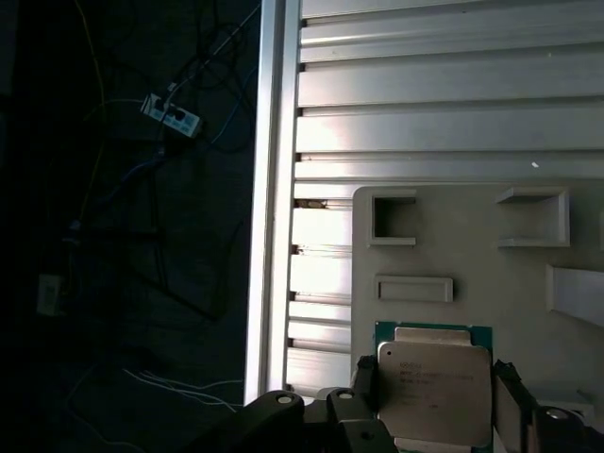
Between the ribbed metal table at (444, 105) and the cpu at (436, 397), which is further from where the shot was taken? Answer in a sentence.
Depth comparison of the cpu at (436, 397) and the ribbed metal table at (444, 105): the farther is the ribbed metal table.

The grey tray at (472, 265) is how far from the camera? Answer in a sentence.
From the lens, the grey tray at (472, 265) is about 271 mm away.

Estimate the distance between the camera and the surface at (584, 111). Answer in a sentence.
Looking through the camera, the surface at (584, 111) is about 262 mm away.

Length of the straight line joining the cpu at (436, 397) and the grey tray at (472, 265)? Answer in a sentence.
The vector from the cpu at (436, 397) to the grey tray at (472, 265) has a length of 155 mm.

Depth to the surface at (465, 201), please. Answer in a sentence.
The surface at (465, 201) is at a depth of 273 mm.

